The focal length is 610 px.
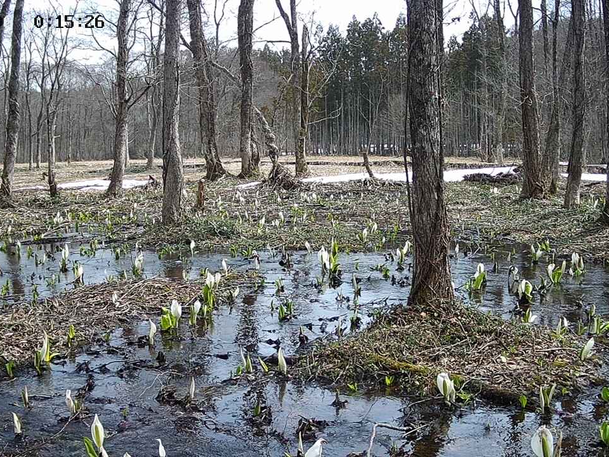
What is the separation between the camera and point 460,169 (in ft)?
104

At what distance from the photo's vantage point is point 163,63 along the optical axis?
11.6 m

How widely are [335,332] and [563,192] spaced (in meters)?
14.8

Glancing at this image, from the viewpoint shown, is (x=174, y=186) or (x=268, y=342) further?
(x=174, y=186)

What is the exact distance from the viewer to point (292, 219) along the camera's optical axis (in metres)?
14.0

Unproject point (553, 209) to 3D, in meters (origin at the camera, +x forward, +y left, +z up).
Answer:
(14.14, -5.77, 0.45)

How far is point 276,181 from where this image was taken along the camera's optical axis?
62.5 feet

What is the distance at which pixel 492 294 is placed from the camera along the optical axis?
7619mm

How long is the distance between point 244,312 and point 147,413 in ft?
8.91

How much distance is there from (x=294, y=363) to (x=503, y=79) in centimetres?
3585

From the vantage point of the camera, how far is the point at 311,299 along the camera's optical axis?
7521 millimetres

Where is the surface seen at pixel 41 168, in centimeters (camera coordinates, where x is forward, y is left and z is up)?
(4178, 1818, 415)

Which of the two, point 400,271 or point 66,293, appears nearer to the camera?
point 66,293

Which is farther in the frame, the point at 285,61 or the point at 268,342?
the point at 285,61

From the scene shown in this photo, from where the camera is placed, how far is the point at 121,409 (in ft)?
14.8

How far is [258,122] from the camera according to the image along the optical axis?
24294mm

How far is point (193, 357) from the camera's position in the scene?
5.61 meters

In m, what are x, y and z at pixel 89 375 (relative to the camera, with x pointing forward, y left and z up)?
(5.16, 1.83, -1.25)

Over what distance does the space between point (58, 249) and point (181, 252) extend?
2.39 m

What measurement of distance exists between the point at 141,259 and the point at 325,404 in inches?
176

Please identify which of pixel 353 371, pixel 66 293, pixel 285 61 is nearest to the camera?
pixel 353 371

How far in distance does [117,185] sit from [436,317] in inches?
605

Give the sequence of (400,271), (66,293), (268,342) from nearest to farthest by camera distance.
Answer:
1. (268,342)
2. (66,293)
3. (400,271)
